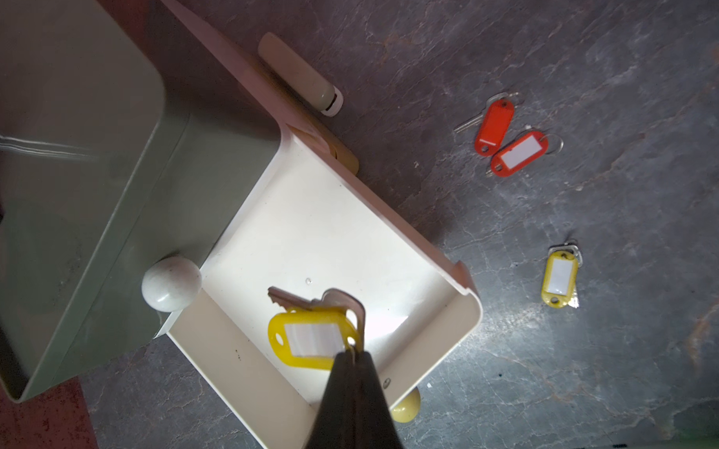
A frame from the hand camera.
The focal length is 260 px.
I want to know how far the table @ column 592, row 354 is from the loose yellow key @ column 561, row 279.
about 6.7 centimetres
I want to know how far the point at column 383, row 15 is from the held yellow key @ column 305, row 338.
about 30.3 centimetres
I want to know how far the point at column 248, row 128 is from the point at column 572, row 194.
about 26.6 centimetres
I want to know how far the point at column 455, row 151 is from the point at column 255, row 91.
about 18.8 centimetres
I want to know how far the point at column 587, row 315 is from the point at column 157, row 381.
about 60.0 centimetres
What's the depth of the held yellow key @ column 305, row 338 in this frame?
about 10.3 centimetres
